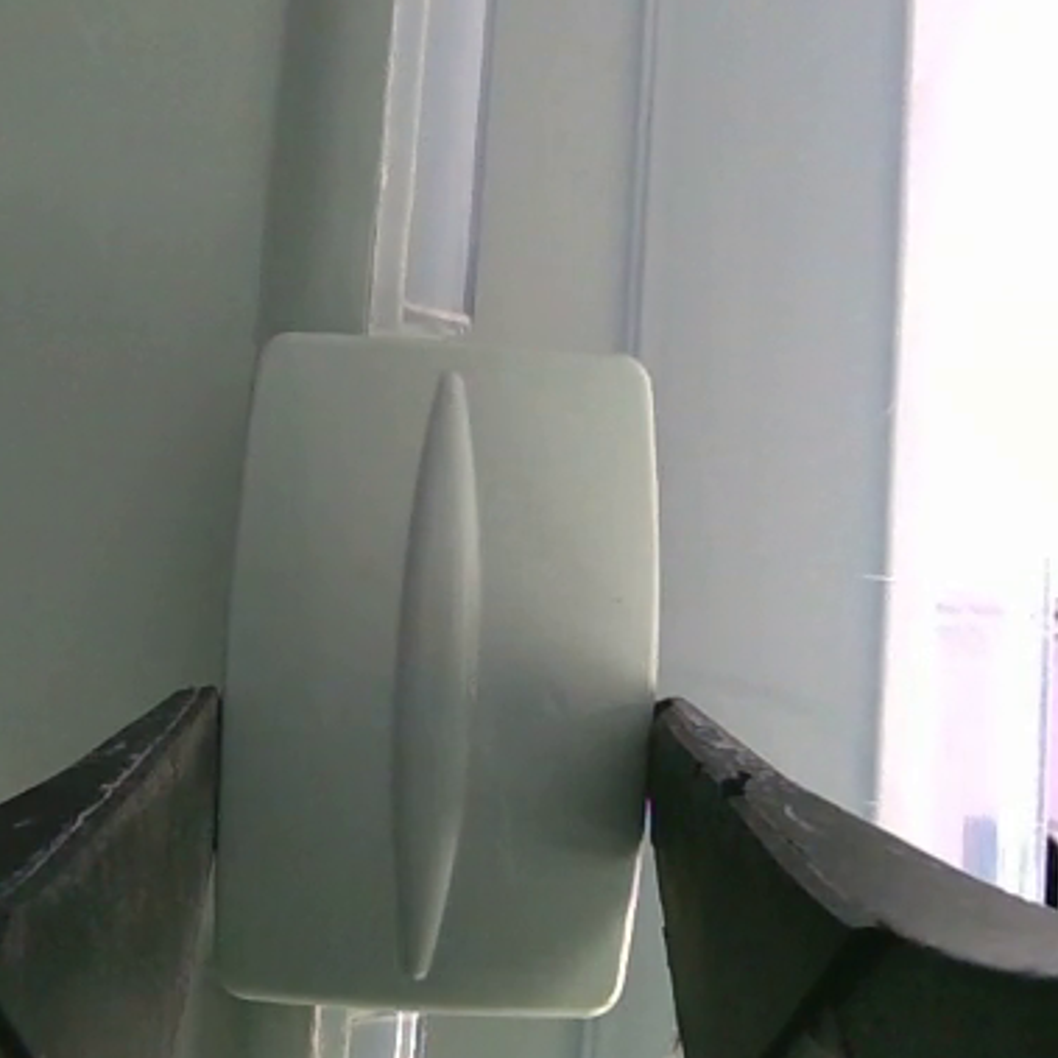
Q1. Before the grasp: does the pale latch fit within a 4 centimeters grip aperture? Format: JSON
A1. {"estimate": false}

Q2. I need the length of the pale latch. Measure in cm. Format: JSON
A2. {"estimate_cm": 9}

